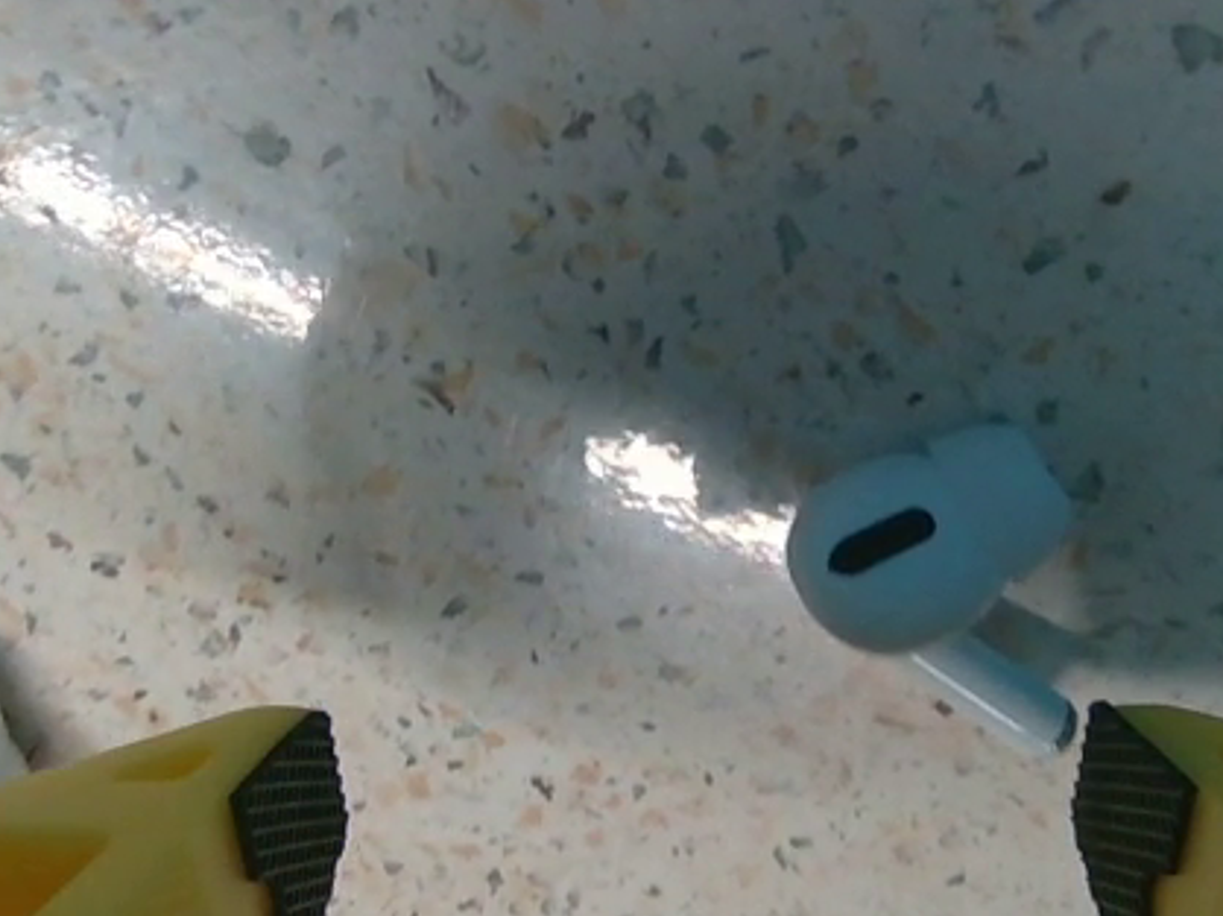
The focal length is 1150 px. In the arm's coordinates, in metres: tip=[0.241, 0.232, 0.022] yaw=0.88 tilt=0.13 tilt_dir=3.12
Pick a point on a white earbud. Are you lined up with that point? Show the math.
White earbud: pixel (934, 542)
Going straight down, the gripper lands at: (716, 661)
Error right in the picture: about 0.017 m
Error up in the picture: about 0.020 m
Picture right, in the arm's axes = (cos(yaw), sin(yaw)) = (cos(0.88), sin(0.88)) = (0.637, 0.771)
Picture up, in the arm's axes = (-sin(yaw), cos(yaw)) = (-0.771, 0.637)
Move = error right * picture right + error up * picture up = 0.017 * (0.637, 0.771) + 0.020 * (-0.771, 0.637) = (-0.005, 0.026) m
Target = tip + move = (0.241, 0.232) + (-0.005, 0.026) = (0.236, 0.258) m
Distance to move = sqrt((-0.005)^2 + 0.026^2) = 0.026 m
Lined up (within 0.02 m)? 0.026 >= 0.02, so no
